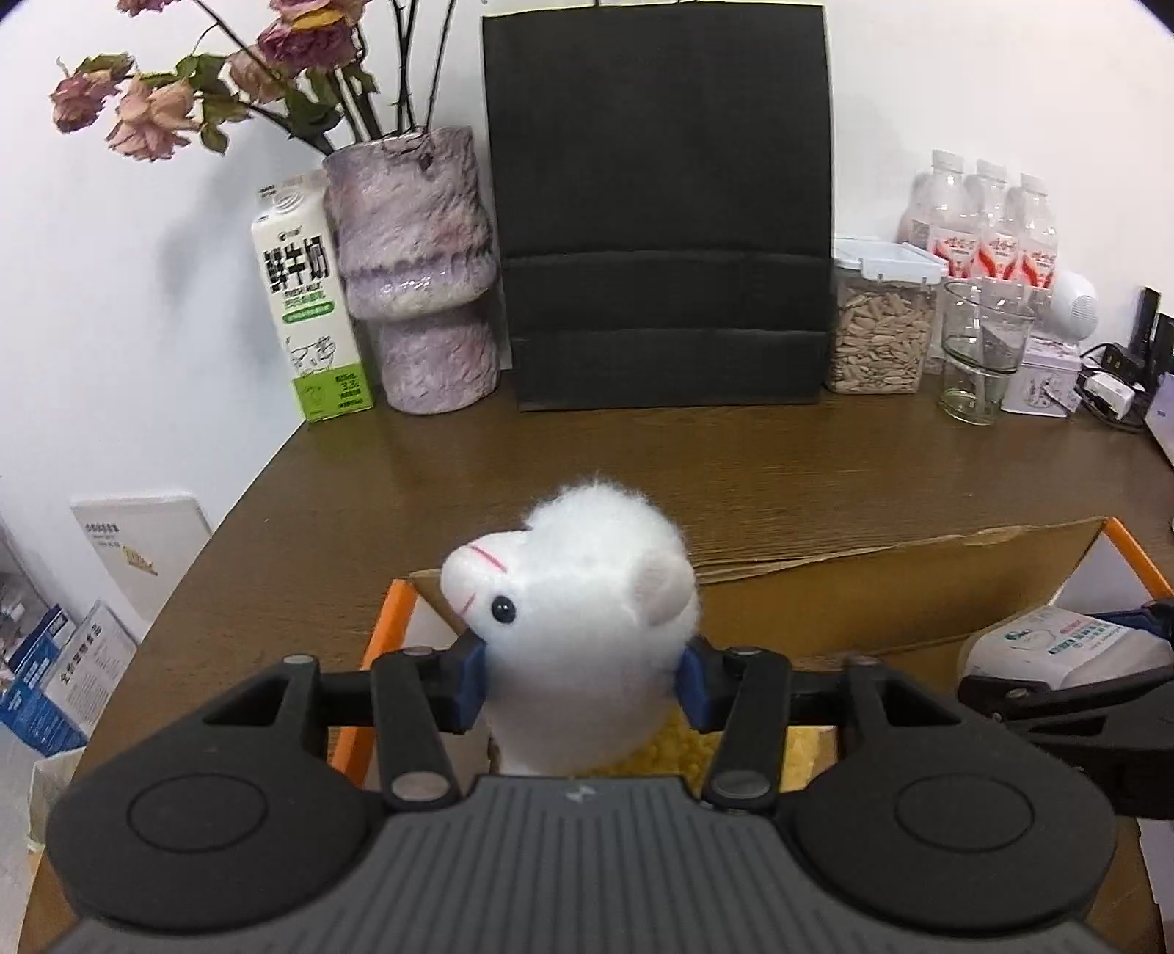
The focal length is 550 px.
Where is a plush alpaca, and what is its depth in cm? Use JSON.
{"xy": [580, 604], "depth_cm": 11.3}
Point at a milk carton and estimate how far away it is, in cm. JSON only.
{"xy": [291, 233], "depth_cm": 38.6}
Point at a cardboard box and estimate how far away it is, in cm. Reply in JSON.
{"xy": [907, 604], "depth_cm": 20.2}
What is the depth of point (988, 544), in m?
0.180
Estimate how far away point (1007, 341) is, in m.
0.372
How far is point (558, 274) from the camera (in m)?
0.392
